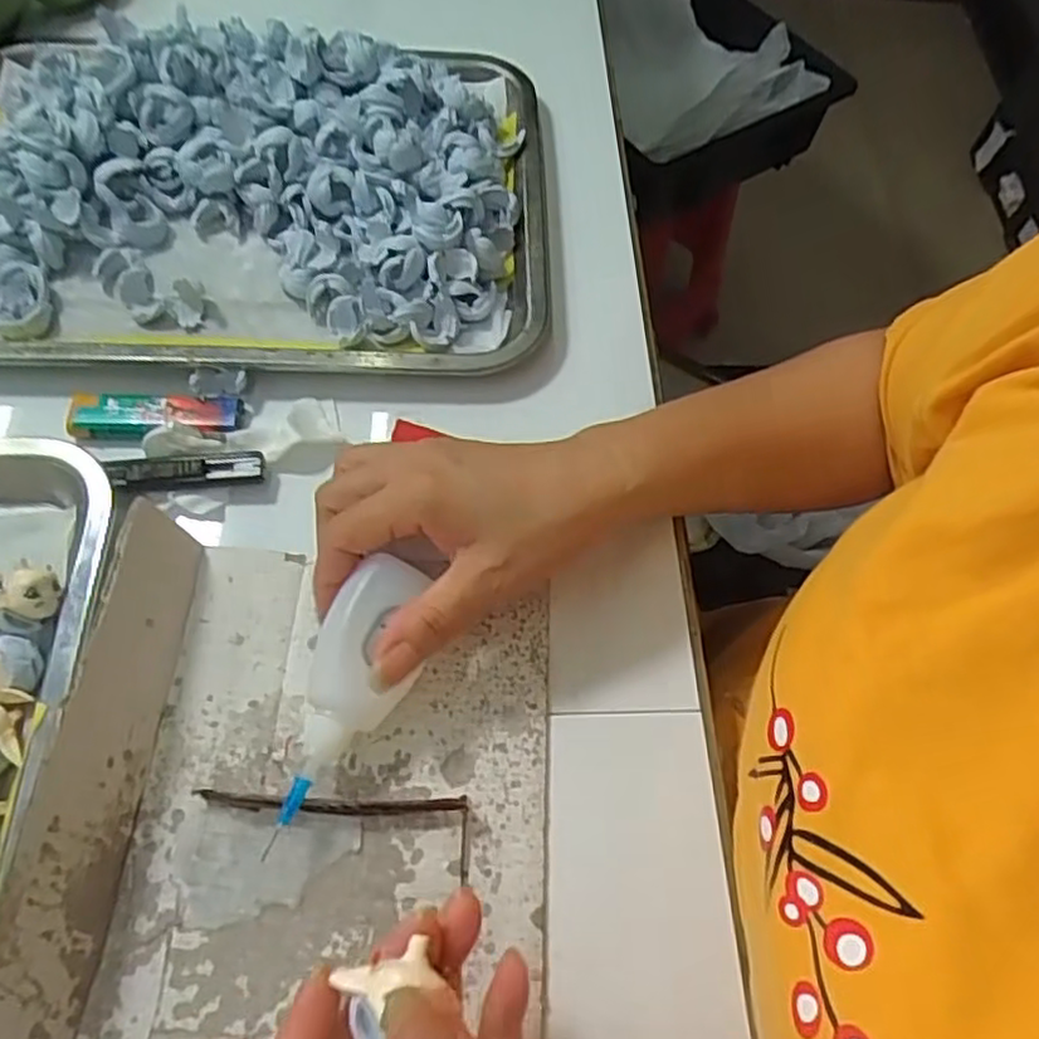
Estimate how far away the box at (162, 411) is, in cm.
38.5
